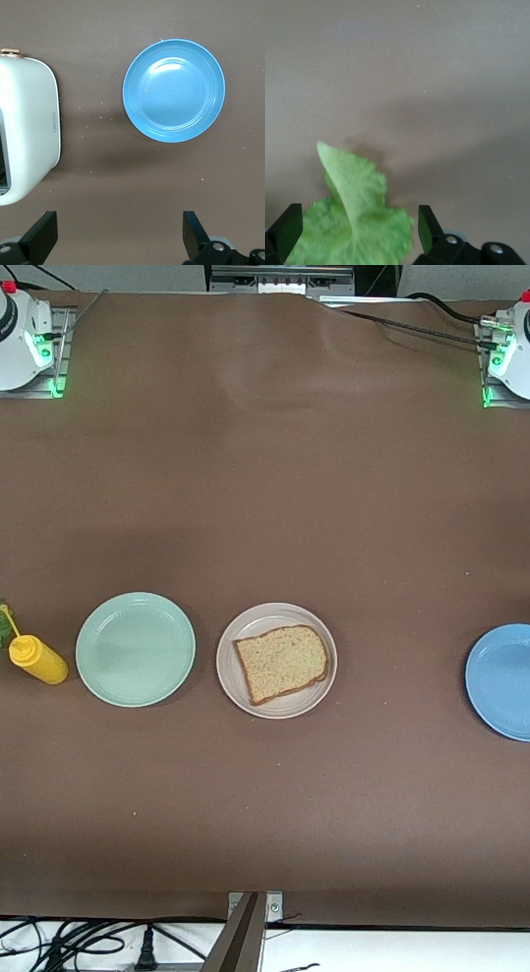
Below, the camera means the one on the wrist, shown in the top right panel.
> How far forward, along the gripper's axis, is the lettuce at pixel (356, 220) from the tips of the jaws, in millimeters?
20 millimeters.
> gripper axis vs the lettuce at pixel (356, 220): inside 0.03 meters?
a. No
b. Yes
b.
